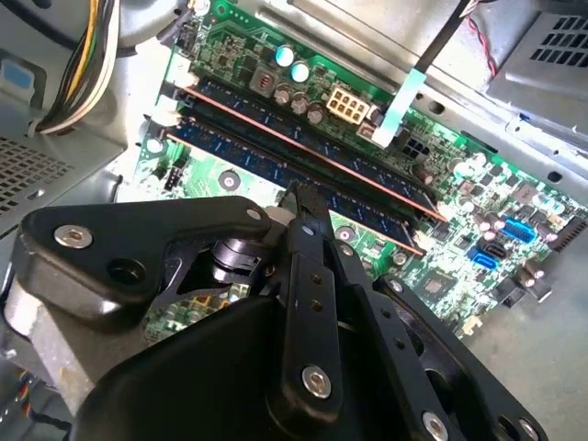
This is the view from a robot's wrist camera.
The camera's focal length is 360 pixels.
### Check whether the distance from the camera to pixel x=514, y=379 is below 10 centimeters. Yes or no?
No

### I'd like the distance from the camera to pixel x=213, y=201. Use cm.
Roughly 10.6 centimeters

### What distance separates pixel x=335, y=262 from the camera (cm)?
Roughly 11.5 centimeters

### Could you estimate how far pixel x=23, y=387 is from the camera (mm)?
Roughly 199 millimeters

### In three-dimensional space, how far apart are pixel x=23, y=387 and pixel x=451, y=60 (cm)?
Roughly 28.9 centimeters

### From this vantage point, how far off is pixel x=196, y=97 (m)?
Roughly 0.167 meters

